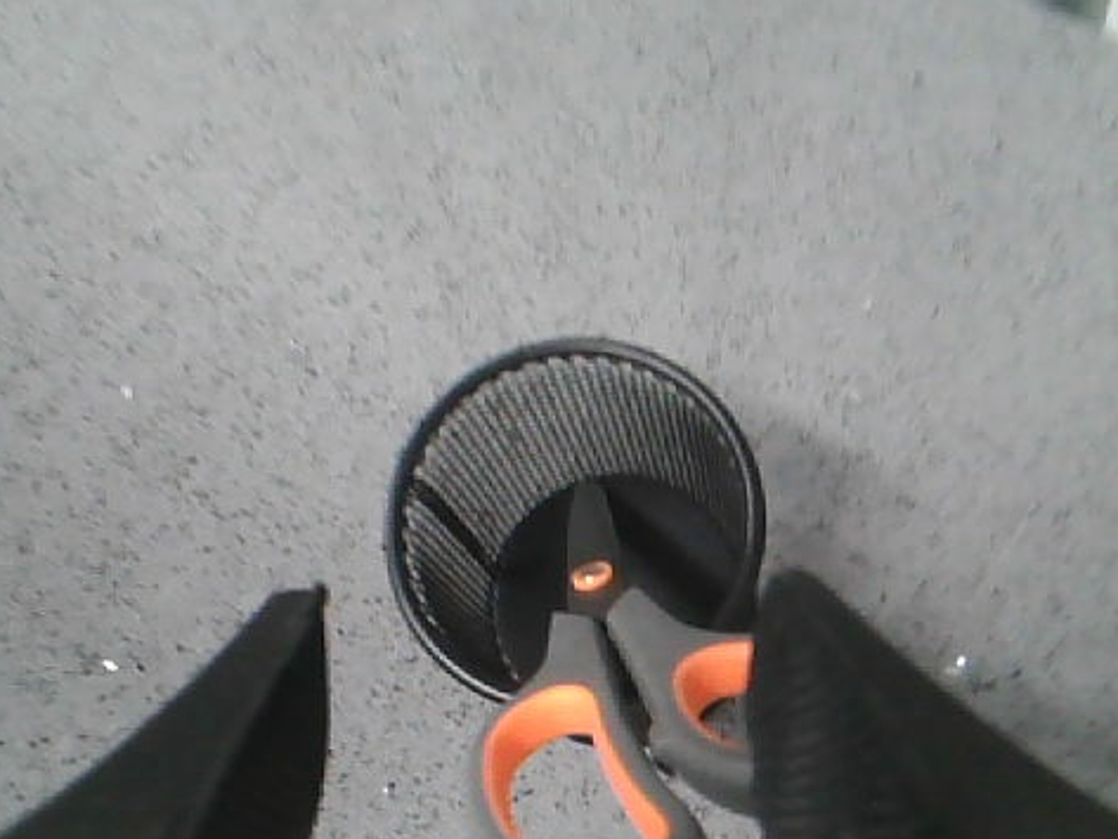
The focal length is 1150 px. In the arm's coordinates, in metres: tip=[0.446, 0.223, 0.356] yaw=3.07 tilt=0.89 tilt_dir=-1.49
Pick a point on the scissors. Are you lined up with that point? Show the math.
Scissors: at (613, 629)
Going straight down, the gripper lands at: (648, 794)
Offset right in the picture: about -0.009 m
Offset up in the picture: about 0.037 m
Picture right, in the arm's axes = (cos(yaw), sin(yaw)) = (cos(3.07), sin(3.07)) = (-0.997, 0.072)
Picture up, in the arm's axes = (-sin(yaw), cos(yaw)) = (-0.072, -0.997)
Move = offset right * picture right + offset up * picture up = -0.009 * (-0.997, 0.072) + 0.037 * (-0.072, -0.997) = (0.006, -0.038) m
Target = tip + move = (0.446, 0.223) + (0.006, -0.038) = (0.452, 0.185) m
Length of the move = sqrt(0.006^2 + (-0.038)^2) = 0.038 m
Lined up (within 0.02 m)? 0.038 >= 0.02, so no
